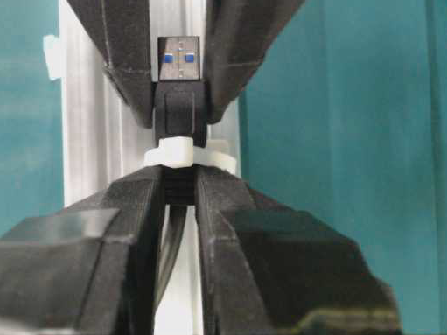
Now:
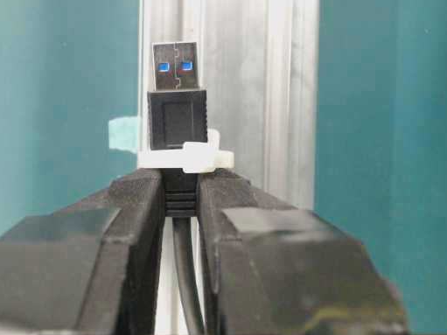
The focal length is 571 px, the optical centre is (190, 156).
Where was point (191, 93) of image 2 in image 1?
moved
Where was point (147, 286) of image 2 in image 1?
on the gripper
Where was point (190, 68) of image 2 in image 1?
moved
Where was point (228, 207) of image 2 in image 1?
moved
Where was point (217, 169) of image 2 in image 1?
moved
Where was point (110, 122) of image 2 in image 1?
out of view
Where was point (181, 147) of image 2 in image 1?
moved
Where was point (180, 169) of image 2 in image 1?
moved
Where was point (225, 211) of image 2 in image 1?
moved
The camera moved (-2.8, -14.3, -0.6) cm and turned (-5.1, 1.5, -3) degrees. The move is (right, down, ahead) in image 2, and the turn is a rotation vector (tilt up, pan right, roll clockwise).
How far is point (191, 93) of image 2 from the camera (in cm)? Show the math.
Same point in image 1: it moved, so can't triangulate
Depth: about 13.7 cm
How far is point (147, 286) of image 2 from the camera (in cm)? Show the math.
Same point in image 1: it moves with the camera, so can't triangulate
Depth: about 12.5 cm
